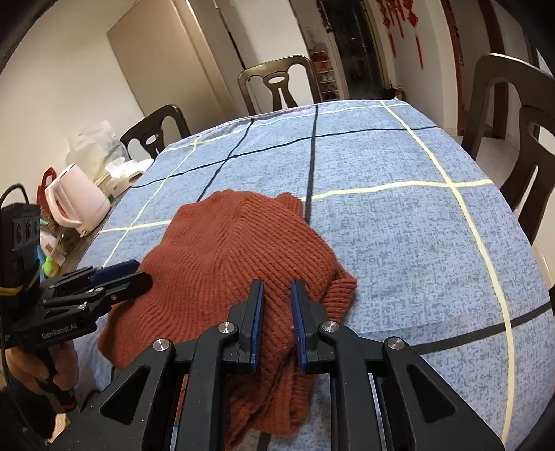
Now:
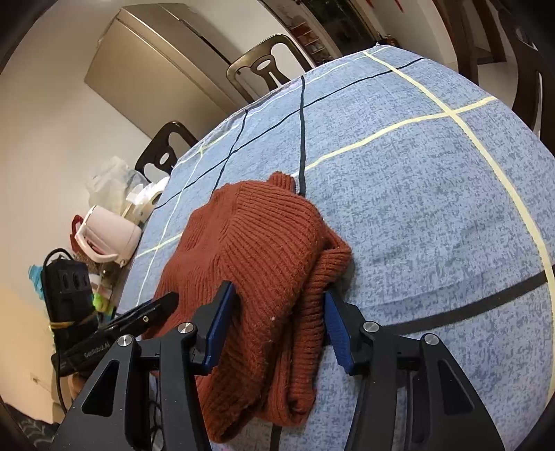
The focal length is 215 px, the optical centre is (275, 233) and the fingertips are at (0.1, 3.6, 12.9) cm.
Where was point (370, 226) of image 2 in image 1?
[371, 265]
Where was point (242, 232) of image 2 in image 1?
[247, 243]
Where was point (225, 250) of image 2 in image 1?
[231, 256]
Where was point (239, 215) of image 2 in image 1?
[242, 224]
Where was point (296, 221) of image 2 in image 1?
[308, 247]
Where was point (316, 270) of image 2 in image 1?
[327, 297]
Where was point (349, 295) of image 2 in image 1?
[348, 320]
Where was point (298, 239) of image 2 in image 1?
[311, 265]
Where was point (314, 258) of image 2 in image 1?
[326, 285]
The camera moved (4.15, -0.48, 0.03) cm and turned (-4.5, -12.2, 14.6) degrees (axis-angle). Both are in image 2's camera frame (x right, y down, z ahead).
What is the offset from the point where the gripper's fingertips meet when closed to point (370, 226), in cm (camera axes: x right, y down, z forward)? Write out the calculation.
Same point in image 1: (371, 265)
Lens distortion: small
Corrected for the turn = (371, 265) rotated by (4.5, 12.2, -14.6) degrees = (435, 216)
Parallax in x = 435 - 370 = 65 px
Pixels from centre = 435 - 275 = 160 px
Depth = (focal length * move right - pixels from centre * move ahead) / parallax = (215 * 4.15 - 160 * 0.03) / 65 = (892.25 - 4.8) / 65 = 887.45 / 65 = 13.7 cm
Right of the camera ≈ 6.4 cm
Down from the camera ≈ -0.5 cm
From the fingertips = (right, down, depth) - fingertips = (6.4, -0.5, 13.7) - (0.1, 3.6, 12.9) = (6.3, -4.1, 0.8) cm
Between the fingers? no
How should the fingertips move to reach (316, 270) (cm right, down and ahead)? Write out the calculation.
Same point in image 1: (327, 297)
Lens distortion: small
Corrected for the turn = (327, 297) rotated by (4.5, 12.2, -14.6) degrees = (391, 262)
Parallax in x = 391 - 316 = 75 px
Pixels from centre = 391 - 275 = 116 px
Depth = (focal length * move right - pixels from centre * move ahead) / parallax = (215 * 4.15 - 116 * 0.03) / 75 = (892.25 - 3.48) / 75 = 888.77 / 75 = 11.9 cm
Right of the camera = (x - centre x) * depth / focal length = (316 - 275) * 11.9 / 215 = 2.3 cm
Down from the camera = (y - centre y) * depth / focal length = (270 - 233) * 11.9 / 215 = 2.0 cm
From the fingertips = (right, down, depth) - fingertips = (2.3, 2.0, 11.9) - (0.1, 3.6, 12.9) = (2.2, -1.6, -1.0) cm
Between the fingers? maybe
